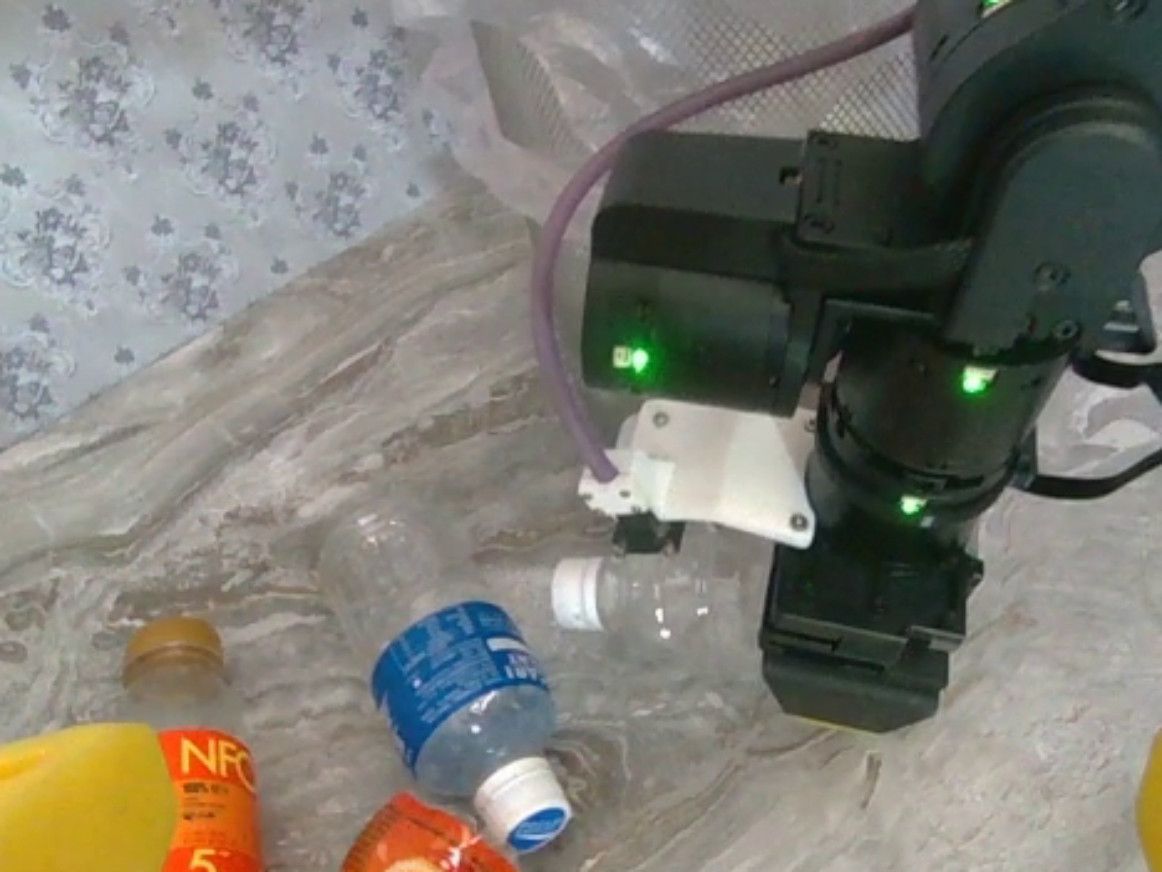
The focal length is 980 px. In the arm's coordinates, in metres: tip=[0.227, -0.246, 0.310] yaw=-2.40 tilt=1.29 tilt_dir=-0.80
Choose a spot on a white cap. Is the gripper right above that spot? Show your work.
White cap: pixel (522, 808)
Spot straight below the gripper: below the image
Offset right in the image ≈ -0.071 m
Offset up in the image ≈ 0.118 m
Image right, in the arm's axes = (cos(yaw), sin(yaw)) = (cos(-2.40), sin(-2.40)) = (-0.737, -0.675)
Image up, in the arm's axes = (-sin(yaw), cos(yaw)) = (0.675, -0.737)
Move = offset right * image right + offset up * image up = -0.071 * (-0.737, -0.675) + 0.118 * (0.675, -0.737) = (0.132, -0.039) m
Goal = tip + move = (0.227, -0.246) + (0.132, -0.039) = (0.359, -0.285) m
Distance to move = sqrt(0.132^2 + (-0.039)^2) = 0.138 m
Lined up (within 0.02 m)? 0.138 >= 0.02, so no
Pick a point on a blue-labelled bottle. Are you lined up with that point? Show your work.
Blue-labelled bottle: pixel (458, 679)
Spot straight below the gripper: below the image
Offset right in the image ≈ -0.096 m
Offset up in the image ≈ 0.159 m
Image right, in the arm's axes = (cos(yaw), sin(yaw)) = (cos(-2.40), sin(-2.40)) = (-0.737, -0.675)
Image up, in the arm's axes = (-sin(yaw), cos(yaw)) = (0.675, -0.737)
Move = offset right * image right + offset up * image up = -0.096 * (-0.737, -0.675) + 0.159 * (0.675, -0.737) = (0.178, -0.052) m
Goal = tip + move = (0.227, -0.246) + (0.178, -0.052) = (0.405, -0.298) m
Distance to move = sqrt(0.178^2 + (-0.052)^2) = 0.185 m
Lined up (within 0.02 m)? 0.185 >= 0.02, so no
